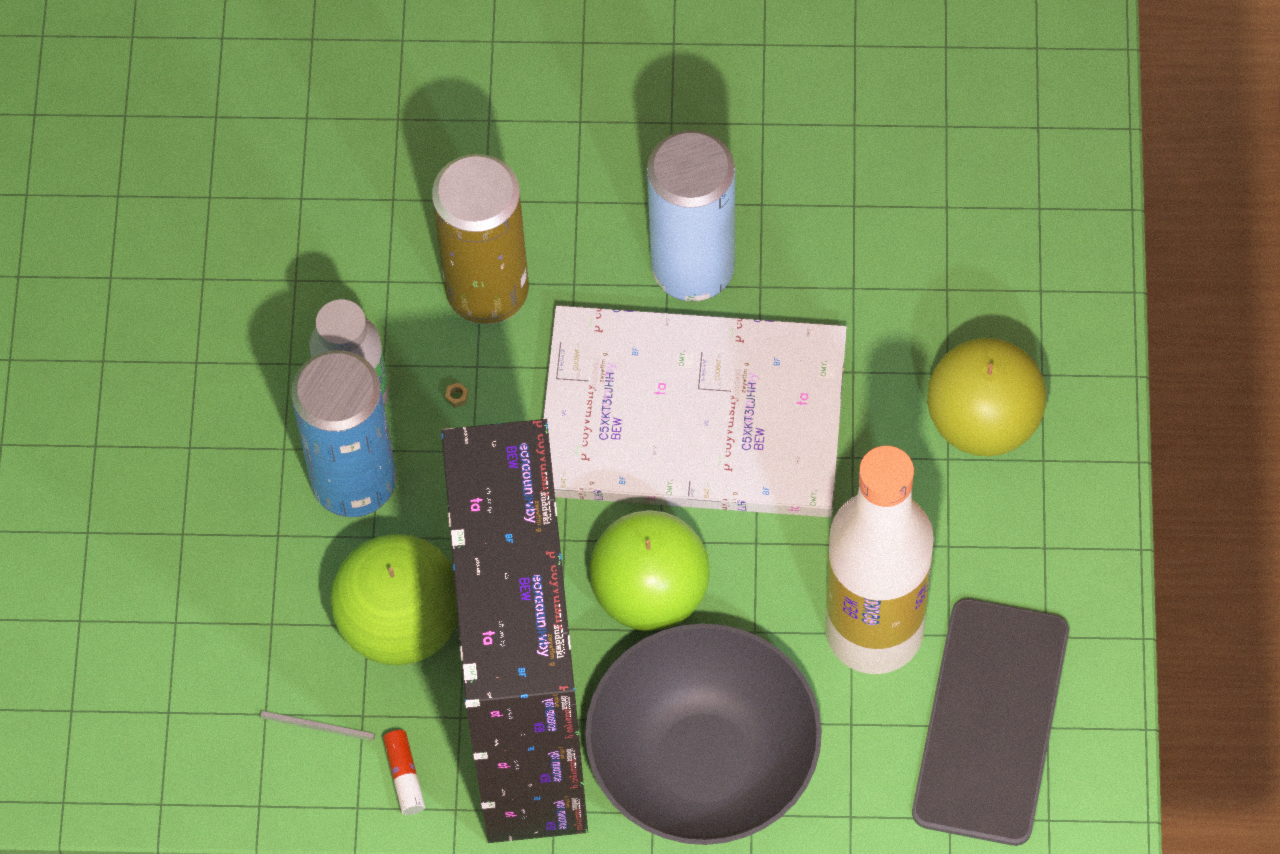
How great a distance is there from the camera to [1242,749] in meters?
3.376

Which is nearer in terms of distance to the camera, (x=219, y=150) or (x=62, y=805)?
(x=62, y=805)

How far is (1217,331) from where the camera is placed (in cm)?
353.6

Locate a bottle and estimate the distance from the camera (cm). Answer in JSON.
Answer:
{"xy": [879, 568], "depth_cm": 241.1}

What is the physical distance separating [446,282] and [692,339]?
158 mm

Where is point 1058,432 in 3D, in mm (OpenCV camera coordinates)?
(260, 3, 2611)

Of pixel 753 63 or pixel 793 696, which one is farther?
pixel 753 63

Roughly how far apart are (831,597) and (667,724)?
0.432 feet

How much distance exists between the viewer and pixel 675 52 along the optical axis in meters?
2.733

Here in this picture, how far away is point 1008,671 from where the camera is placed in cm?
253.5

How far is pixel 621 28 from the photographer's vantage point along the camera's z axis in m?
2.742

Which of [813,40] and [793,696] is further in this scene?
[813,40]

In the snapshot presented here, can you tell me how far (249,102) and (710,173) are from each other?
1.155ft

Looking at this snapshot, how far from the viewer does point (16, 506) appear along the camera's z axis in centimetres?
260.5

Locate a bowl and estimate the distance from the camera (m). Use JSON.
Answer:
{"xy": [703, 734], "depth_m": 2.527}

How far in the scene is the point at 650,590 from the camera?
2.507 meters

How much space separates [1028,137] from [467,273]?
38.5 centimetres

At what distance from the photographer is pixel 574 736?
2359 mm

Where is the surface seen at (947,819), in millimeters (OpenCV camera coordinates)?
(183, 233, 2496)
